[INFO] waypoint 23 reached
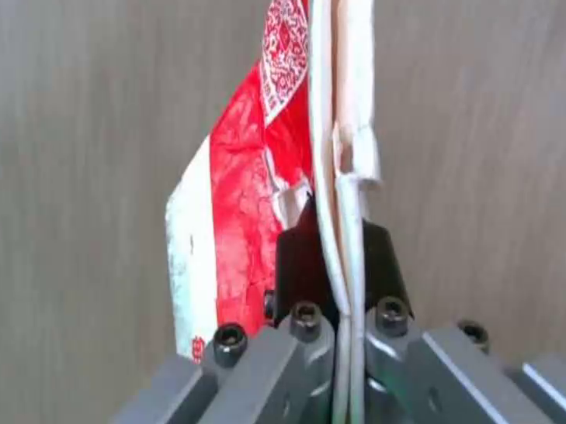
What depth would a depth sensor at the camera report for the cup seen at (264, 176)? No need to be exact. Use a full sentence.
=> From the lens, the cup seen at (264, 176) is about 14 cm away.
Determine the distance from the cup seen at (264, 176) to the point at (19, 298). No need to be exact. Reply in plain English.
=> Straight-line distance, the cup seen at (264, 176) to the point at (19, 298): 15 cm.
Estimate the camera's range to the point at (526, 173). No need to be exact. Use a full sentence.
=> The range from the camera to the point at (526, 173) is 20 cm.
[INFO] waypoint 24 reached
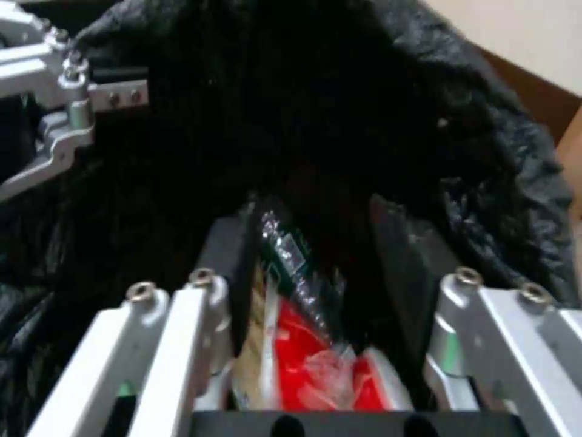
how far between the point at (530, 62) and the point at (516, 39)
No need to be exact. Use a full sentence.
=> The real-world distance between the point at (530, 62) and the point at (516, 39) is approximately 3 cm.
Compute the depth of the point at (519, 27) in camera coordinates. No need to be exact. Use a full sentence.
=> Seen from the camera, the point at (519, 27) lies at a depth of 38 cm.
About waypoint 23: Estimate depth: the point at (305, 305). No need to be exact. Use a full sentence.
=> Measured from the camera, the point at (305, 305) is 10 cm away.
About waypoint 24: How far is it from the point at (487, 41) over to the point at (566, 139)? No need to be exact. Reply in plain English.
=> Straight-line distance, the point at (487, 41) to the point at (566, 139): 14 cm.
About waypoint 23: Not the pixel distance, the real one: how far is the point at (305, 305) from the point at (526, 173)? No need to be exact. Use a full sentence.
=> From the point at (305, 305) to the point at (526, 173) it is 17 cm.
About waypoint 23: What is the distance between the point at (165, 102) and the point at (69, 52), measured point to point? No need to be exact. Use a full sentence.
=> The straight-line distance between the point at (165, 102) and the point at (69, 52) is 7 cm.
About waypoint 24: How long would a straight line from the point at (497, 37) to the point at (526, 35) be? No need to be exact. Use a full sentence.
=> The estimated distance from the point at (526, 35) to the point at (497, 37) is 3 cm.
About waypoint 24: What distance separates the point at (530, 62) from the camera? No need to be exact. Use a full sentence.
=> The point at (530, 62) appears at a camera distance of 38 cm.
